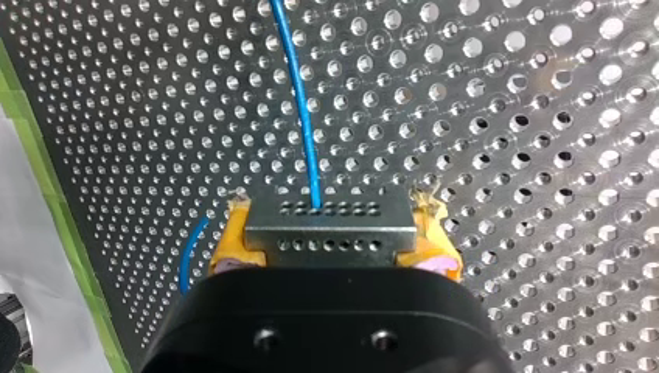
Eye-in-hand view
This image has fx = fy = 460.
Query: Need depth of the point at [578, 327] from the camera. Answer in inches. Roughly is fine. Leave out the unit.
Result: 11
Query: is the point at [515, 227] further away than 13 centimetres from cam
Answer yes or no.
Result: Yes
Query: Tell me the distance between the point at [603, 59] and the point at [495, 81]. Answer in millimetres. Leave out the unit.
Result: 48
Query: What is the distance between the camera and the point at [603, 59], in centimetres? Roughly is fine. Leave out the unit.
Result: 21
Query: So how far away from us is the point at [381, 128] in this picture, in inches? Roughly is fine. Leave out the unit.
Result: 11
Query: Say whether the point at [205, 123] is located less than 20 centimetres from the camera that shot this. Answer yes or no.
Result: No
